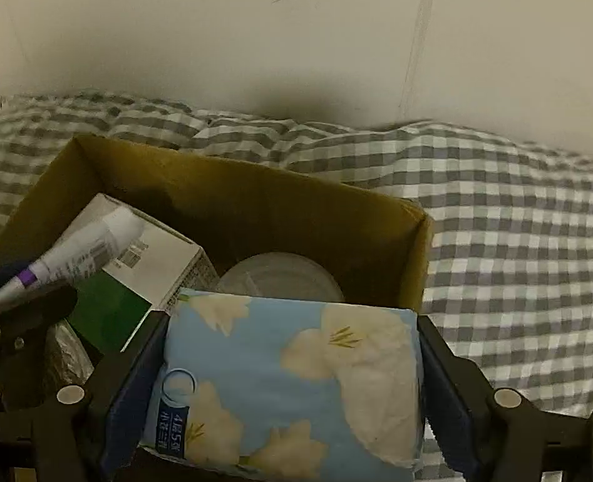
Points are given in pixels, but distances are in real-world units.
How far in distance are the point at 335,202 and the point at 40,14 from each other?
33.0cm

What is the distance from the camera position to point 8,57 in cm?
29.7

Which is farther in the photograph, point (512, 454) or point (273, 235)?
point (273, 235)

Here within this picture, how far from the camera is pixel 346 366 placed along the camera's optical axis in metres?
0.094

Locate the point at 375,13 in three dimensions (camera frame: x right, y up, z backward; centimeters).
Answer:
(5.9, 16.7, -24.6)

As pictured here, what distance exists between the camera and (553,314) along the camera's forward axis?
0.728ft

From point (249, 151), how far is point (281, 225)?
97 millimetres

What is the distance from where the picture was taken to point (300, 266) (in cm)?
17.6

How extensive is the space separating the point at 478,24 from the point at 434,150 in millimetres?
108

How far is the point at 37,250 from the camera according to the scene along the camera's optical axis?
19.6 cm

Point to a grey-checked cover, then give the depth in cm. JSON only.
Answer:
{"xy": [571, 248], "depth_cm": 23.9}

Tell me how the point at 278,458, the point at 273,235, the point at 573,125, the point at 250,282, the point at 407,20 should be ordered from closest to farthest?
1. the point at 278,458
2. the point at 250,282
3. the point at 273,235
4. the point at 407,20
5. the point at 573,125

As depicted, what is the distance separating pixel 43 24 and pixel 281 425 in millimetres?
388

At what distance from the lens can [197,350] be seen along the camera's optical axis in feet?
0.320

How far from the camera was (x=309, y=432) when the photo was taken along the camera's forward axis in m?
0.085

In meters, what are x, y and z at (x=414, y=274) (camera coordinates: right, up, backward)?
(0.051, -0.015, -0.162)

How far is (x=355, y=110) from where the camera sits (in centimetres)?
32.5

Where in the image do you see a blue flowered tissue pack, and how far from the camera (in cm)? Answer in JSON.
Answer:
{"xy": [290, 386], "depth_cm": 9.1}

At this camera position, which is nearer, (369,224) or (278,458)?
(278,458)
